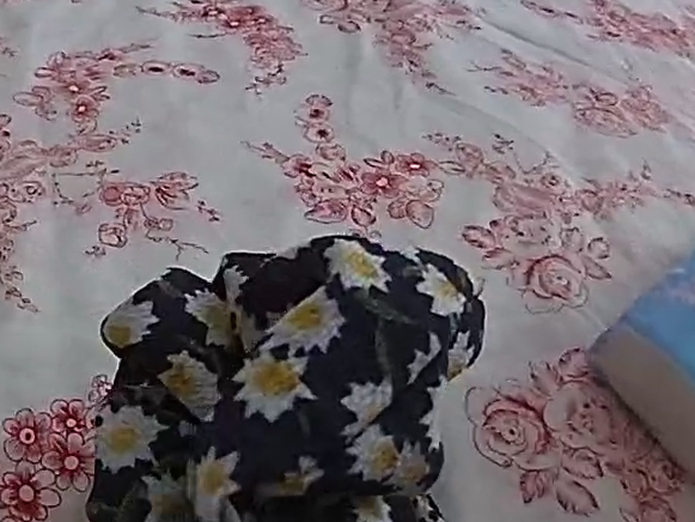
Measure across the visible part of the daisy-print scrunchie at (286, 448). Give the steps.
Actual size ≈ 4.8 cm
Edges: (95, 455), (436, 482)
Size in pixels = √((436 − 95)² + (482 − 455)²) = 342 px
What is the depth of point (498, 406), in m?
0.149
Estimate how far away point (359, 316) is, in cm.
9.8
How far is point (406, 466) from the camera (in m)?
0.097
